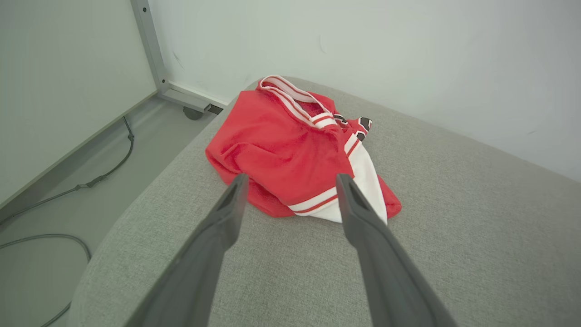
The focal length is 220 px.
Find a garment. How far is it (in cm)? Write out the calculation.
Location: (287, 141)
Edges: (226, 119), (400, 209)
Apparent size = √((400 − 226)² + (209 − 119)²) = 196 px
True size ≈ 23.8 cm
Depth = focal length × true size / apparent size = 220 × 23.8 / 196 = 26.7 cm
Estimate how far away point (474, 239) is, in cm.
24.9
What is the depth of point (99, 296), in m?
0.188
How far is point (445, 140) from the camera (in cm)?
37.1
